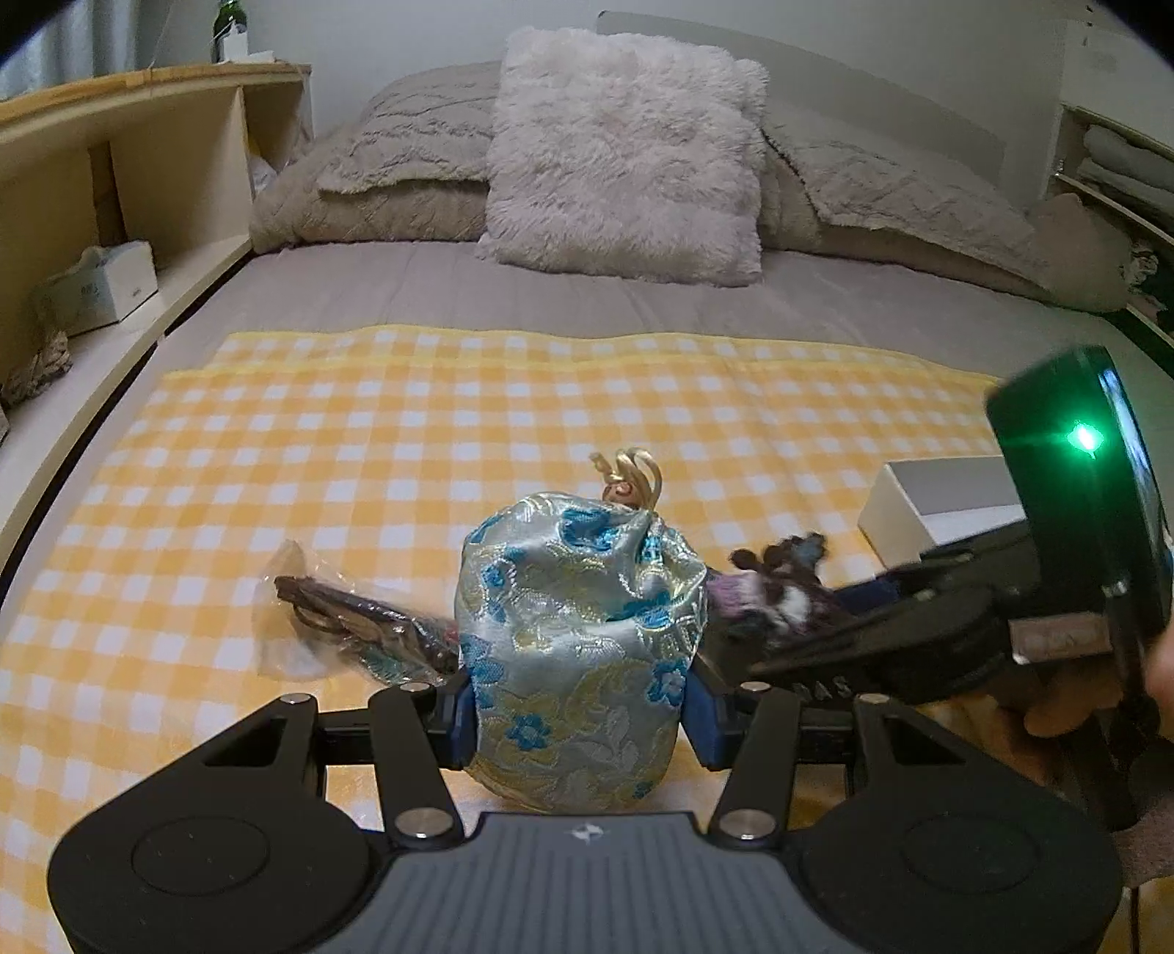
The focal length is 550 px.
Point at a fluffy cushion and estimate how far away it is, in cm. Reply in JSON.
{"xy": [625, 150], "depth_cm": 52.8}
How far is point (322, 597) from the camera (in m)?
0.216
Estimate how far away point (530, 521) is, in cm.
12.1
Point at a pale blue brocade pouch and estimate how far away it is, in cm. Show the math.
Position in the image: (580, 601)
Edges: (460, 638), (686, 672)
Apparent span = √((686 − 460)² + (672 − 638)²) = 229 px
Real span ≈ 5.2 cm
Distance = focal length × real span ÷ apparent span = 550 × 5.2 ÷ 229 = 12.5 cm
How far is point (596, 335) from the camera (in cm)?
49.2
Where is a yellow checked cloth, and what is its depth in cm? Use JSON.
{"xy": [368, 445], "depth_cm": 34.3}
